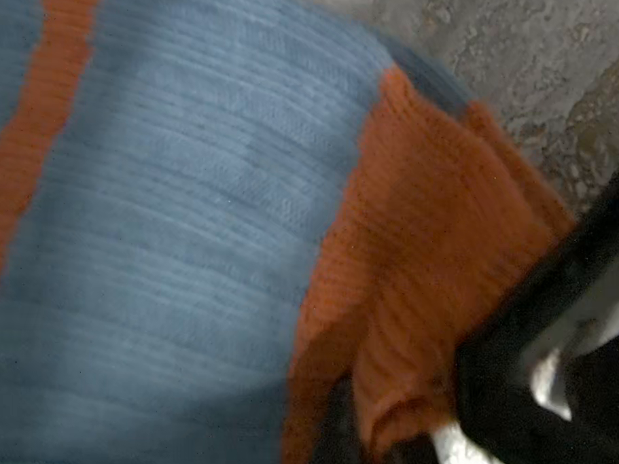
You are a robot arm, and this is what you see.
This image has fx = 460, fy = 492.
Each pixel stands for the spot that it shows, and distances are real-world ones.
Please compute the straight-line distance between the spot at x=241, y=230 and the spot at x=28, y=202. No need to be exact.
Answer: ~0.04 meters
Range to the spot at x=28, y=202? No need to be exact.
Answer: ~0.09 meters
Looking at this photo, what's the depth of the spot at x=246, y=291? No need to be exact.
Answer: ~0.09 meters
Depth estimate for the spot at x=241, y=230, please. No need to be exact.
Answer: ~0.09 meters
Would you say the spot at x=185, y=374 sits under 0.067 meters away from the camera?
Answer: Nope
